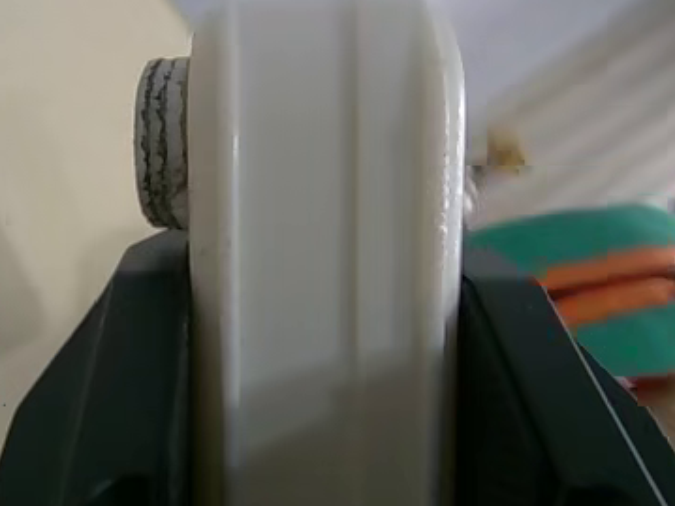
**how far between the spot at pixel 296,320 and the spot at pixel 307,480
[mm] Just the number.**
15

**Guess how far the spot at pixel 219,322 is from the lens. [mm] Just the number.**
70

**For this image, is the spot at pixel 296,320 less than 54mm away from the camera? Return a boolean.**
false

**what is distance of the spot at pixel 288,446 to the camera
[mm] Just the number.**
71

**What is the direct line distance between the spot at pixel 145,300 and the spot at pixel 316,495 in mm? Just the number.**
25

**How far is it from the spot at pixel 219,322 over to the spot at pixel 288,446 in mm? Just the number.**
13

